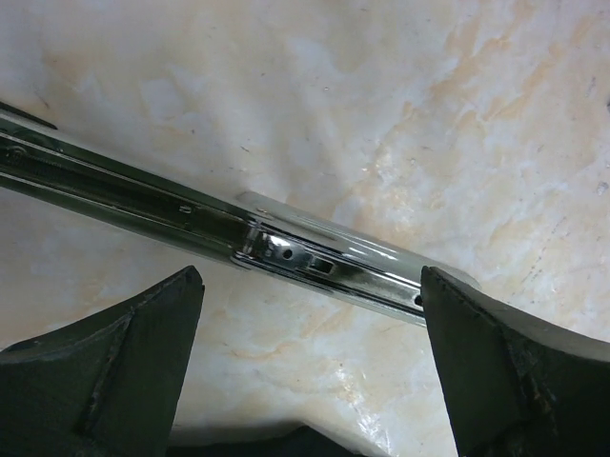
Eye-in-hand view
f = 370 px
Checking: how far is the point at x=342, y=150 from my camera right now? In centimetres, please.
About 17.4 cm
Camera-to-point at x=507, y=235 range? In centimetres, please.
About 21.8 cm
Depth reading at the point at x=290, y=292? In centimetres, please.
About 18.4 cm
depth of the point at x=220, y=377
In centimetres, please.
About 18.3 cm
